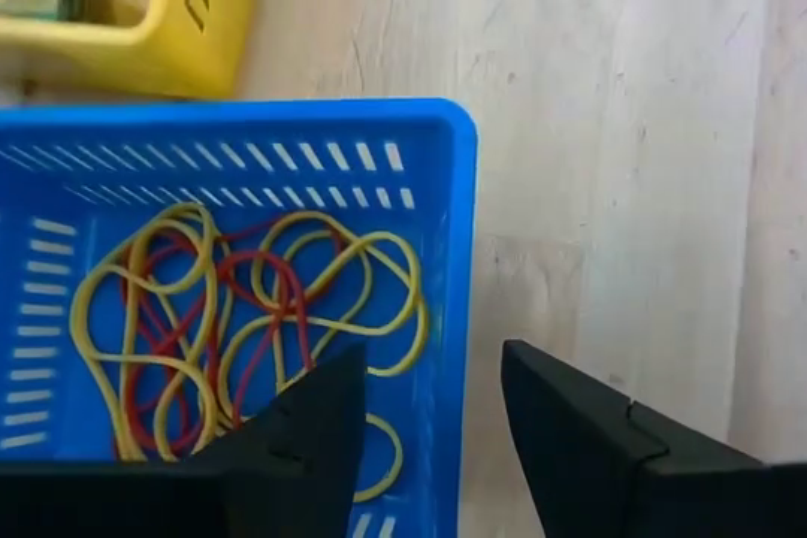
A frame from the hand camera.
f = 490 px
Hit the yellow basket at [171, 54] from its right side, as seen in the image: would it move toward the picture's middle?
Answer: No
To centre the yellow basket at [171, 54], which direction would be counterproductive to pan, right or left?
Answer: Right
